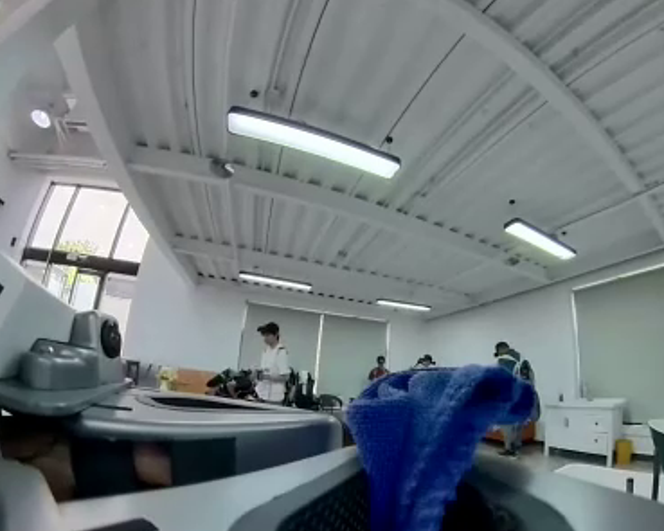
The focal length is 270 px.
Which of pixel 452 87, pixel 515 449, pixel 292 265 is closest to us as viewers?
pixel 452 87

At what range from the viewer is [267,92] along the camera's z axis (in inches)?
74.96

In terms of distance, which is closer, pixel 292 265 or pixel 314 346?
pixel 292 265

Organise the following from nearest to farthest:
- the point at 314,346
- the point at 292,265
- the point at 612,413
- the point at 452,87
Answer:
the point at 452,87 < the point at 612,413 < the point at 292,265 < the point at 314,346

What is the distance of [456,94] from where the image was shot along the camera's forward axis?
5.307ft

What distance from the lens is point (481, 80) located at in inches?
57.86

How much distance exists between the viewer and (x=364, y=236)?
11.869ft

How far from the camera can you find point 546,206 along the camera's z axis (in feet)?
7.504

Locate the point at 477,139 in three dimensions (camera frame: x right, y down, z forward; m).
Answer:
(1.071, -1.035, 1.884)

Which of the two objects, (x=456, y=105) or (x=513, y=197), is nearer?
(x=456, y=105)

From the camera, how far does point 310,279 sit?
5.073 metres

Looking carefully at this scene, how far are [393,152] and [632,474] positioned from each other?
110.94 inches

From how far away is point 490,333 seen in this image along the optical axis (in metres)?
4.417

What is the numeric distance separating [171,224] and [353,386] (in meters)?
4.335

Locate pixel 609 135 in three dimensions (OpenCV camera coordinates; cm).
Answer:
(197.4, -112.4, 134.9)

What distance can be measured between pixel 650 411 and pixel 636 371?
0.571m

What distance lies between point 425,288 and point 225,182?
3762 mm

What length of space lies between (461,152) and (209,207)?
2.857 m

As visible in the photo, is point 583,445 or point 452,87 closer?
point 452,87

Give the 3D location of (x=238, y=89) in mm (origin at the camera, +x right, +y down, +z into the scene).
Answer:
(-713, -1262, 1896)

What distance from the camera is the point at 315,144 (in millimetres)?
1837

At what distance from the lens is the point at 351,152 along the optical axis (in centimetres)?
185.6

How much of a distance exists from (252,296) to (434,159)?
175.80 inches
